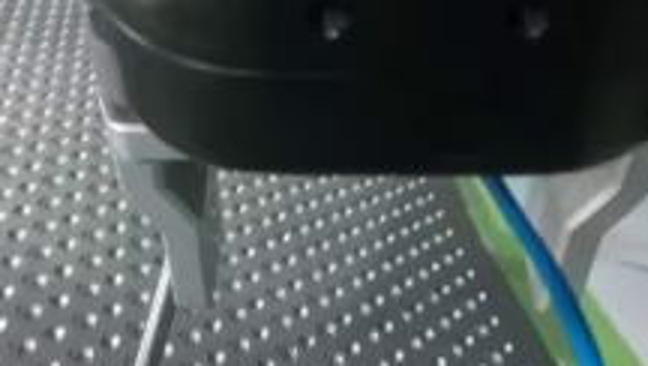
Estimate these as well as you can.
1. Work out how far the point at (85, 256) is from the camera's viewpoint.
0.37 meters.
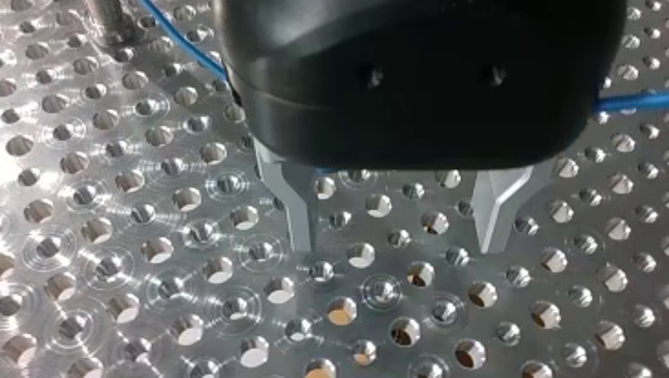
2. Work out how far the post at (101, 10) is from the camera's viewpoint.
0.21 meters.
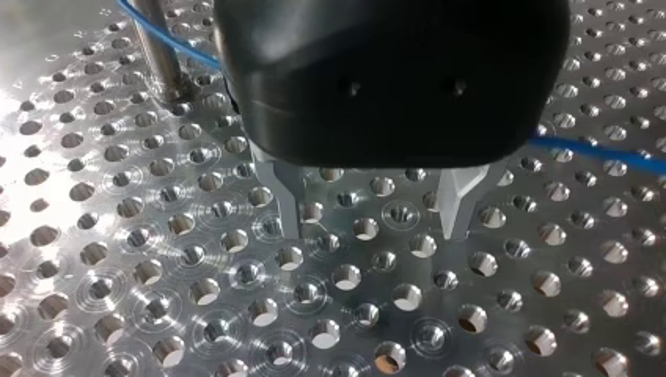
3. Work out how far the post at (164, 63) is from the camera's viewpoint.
0.19 meters.
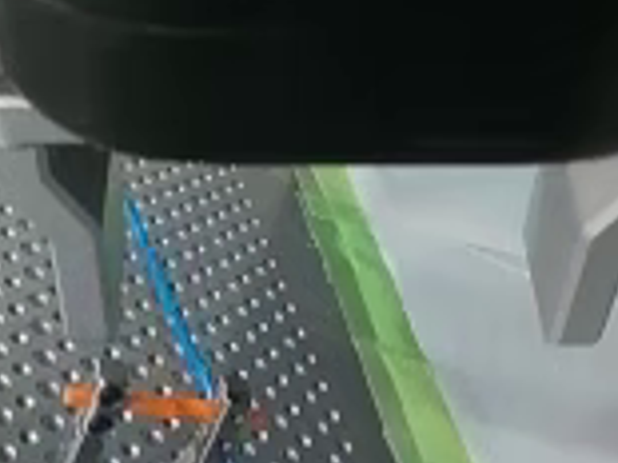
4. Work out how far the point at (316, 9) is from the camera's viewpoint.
0.08 meters.
